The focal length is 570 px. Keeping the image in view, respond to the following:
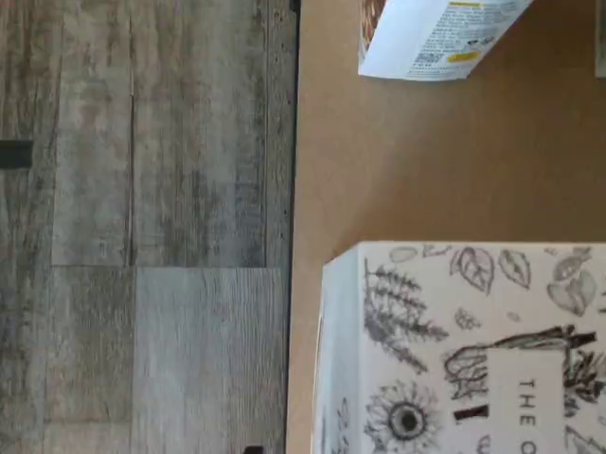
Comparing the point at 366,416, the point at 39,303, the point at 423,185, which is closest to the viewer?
the point at 366,416

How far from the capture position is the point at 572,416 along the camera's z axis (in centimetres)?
11.0

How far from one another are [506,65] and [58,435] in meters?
0.341

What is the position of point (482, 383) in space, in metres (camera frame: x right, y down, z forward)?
(0.033, 0.028, 0.112)

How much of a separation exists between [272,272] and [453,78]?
162 mm

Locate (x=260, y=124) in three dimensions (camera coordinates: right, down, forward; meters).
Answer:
(-0.033, -0.075, 0.378)

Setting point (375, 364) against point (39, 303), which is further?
point (39, 303)

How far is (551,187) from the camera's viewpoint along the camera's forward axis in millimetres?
304

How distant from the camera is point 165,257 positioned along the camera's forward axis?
0.367m

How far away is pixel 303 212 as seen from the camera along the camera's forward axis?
301 millimetres

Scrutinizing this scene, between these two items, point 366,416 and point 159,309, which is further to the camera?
point 159,309

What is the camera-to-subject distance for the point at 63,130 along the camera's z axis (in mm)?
371

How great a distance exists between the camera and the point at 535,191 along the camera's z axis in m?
0.303

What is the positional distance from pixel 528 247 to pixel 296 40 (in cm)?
29.1

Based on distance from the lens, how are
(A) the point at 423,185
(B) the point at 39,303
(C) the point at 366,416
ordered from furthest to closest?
(B) the point at 39,303 > (A) the point at 423,185 > (C) the point at 366,416

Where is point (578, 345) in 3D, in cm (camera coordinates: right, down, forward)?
(5.2, 2.1, 11.3)

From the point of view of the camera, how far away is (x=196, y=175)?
14.67 inches

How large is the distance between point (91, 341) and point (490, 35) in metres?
0.287

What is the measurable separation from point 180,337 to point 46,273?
9.3 centimetres

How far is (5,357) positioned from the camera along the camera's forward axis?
14.09 inches

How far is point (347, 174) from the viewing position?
0.302 m

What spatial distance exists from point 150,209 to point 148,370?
10.2 centimetres

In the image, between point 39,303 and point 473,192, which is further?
point 39,303
